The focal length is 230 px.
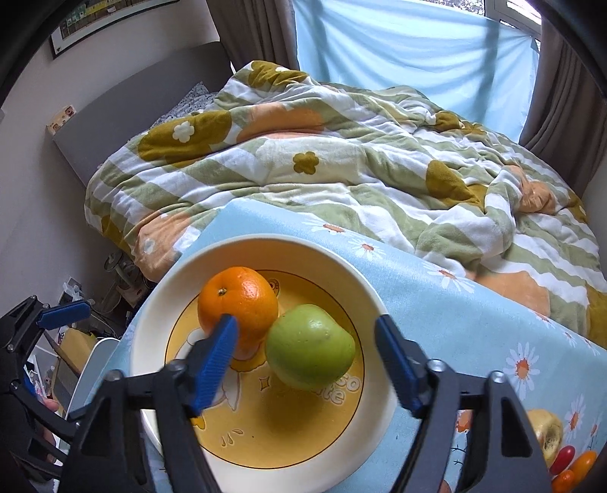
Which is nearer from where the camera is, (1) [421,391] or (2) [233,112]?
(1) [421,391]

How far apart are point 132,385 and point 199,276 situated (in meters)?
0.133

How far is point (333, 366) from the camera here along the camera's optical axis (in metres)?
0.120

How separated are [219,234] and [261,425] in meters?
0.190

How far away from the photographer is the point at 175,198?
570 millimetres

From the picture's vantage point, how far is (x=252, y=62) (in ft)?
2.278

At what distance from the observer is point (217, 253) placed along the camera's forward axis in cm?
18.5

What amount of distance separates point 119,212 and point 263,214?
0.639 metres

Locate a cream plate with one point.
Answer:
(152, 334)

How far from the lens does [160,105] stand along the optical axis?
79.2cm

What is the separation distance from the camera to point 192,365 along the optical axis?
0.236 feet

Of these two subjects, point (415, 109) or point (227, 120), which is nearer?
point (227, 120)

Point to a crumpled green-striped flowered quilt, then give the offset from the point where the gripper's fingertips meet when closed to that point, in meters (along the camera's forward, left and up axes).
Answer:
(342, 159), offset (0.390, -0.090, 0.275)

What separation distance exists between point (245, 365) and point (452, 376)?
0.141 meters

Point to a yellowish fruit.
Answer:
[546, 432]

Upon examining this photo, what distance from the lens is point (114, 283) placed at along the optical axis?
92.9 cm

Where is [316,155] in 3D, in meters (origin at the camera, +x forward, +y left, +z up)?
(0.534, -0.032, 0.256)

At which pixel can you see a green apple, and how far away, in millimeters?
(309,347), 117 millimeters

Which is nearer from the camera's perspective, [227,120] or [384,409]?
[384,409]

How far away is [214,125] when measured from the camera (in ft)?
1.951

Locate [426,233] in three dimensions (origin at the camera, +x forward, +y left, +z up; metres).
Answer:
(0.381, -0.222, 0.046)
